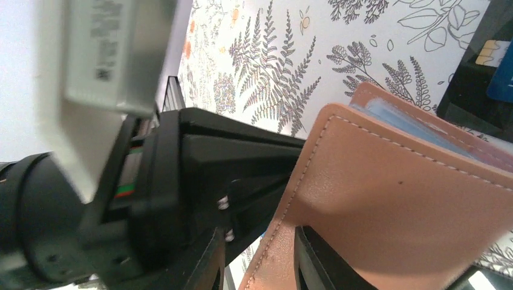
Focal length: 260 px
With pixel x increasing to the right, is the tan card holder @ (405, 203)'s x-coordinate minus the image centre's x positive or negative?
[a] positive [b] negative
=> [a] positive
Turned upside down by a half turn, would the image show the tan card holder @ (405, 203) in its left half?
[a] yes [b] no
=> [a] yes
